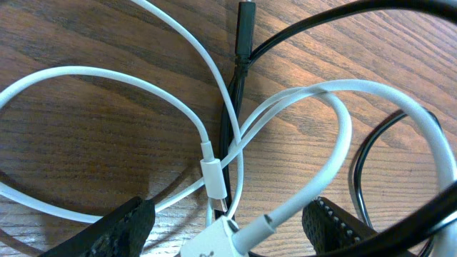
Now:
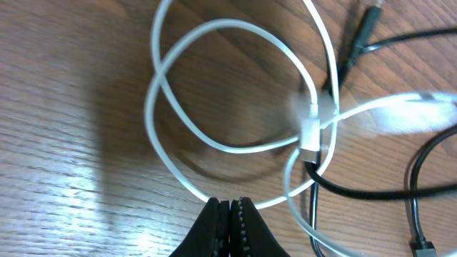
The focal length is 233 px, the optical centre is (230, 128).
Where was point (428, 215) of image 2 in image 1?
[383, 214]
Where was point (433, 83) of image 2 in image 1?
[358, 75]
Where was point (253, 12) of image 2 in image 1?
[101, 34]
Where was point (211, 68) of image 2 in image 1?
[54, 116]
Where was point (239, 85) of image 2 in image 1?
[103, 128]
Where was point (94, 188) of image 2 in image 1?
out of view
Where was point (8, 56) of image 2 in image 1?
out of view
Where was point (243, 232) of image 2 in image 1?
on the gripper
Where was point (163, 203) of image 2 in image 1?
out of view
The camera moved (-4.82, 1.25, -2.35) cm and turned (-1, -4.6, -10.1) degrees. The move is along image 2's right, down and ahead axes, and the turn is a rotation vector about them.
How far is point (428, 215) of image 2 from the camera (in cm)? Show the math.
In image 1: (383, 214)
Lens distortion: small
With the camera's turn undone = (383, 214) rotated by (1, 4.6, 10.1) degrees = (391, 242)
Disparity in x = 391 - 428 = -37 px
Pixels from centre = 391 - 230 = 161 px
Depth = (focal length * move right - pixels from centre * move ahead) / disparity = (233 * (-4.82) - 161 * (-2.35)) / (-37) = (-1123.06 - (-378.35)) / (-37) = -744.71 / (-37) = 20.1 cm
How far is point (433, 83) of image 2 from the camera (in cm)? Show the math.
In image 1: (358, 75)
Lens distortion: small
With the camera's turn undone = (358, 75) rotated by (1, 4.6, 10.1) degrees = (392, 94)
Disparity in x = 392 - 433 = -41 px
Pixels from centre = 392 - 230 = 162 px
Depth = (focal length * move right - pixels from centre * move ahead) / disparity = (233 * (-4.82) - 162 * (-2.35)) / (-41) = (-1123.06 - (-380.7)) / (-41) = -742.36 / (-41) = 18.1 cm
